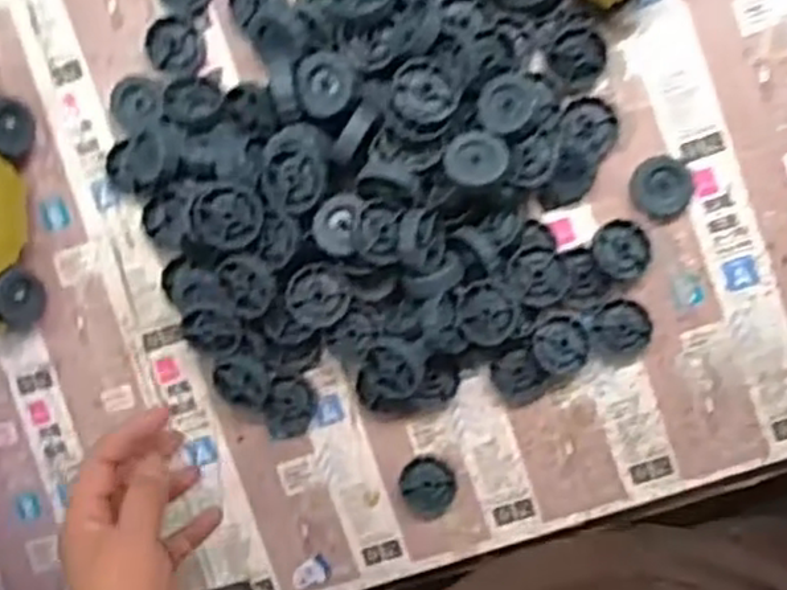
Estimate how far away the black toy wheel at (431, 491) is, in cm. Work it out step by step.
Edges: (427, 455), (427, 519)
True size ≈ 4.3 cm
Apparent size = 519 - 455 = 64 px
Focal length ≈ 860 px
Distance = focal length · true size / apparent size = 860 · 4.3 / 64 = 57.8 cm
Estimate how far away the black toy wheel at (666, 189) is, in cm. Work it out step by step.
Edges: (661, 155), (661, 224)
True size ≈ 4.3 cm
Apparent size = 224 - 155 = 69 px
Distance = focal length · true size / apparent size = 860 · 4.3 / 69 = 53.6 cm
